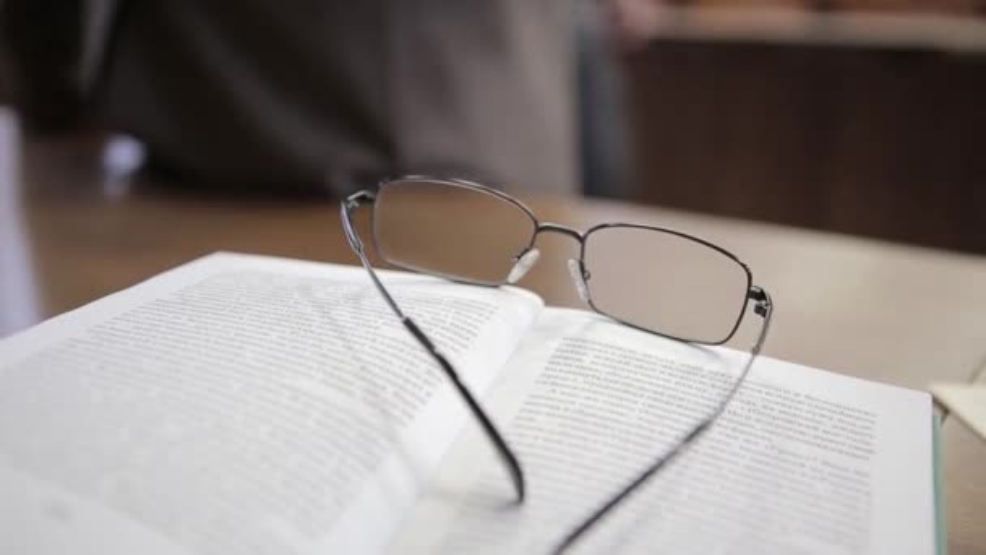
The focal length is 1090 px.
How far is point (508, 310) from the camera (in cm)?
26.5
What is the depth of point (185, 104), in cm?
39.1
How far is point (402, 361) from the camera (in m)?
0.24
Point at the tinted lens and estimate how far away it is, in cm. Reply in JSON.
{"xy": [450, 229], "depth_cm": 37.6}
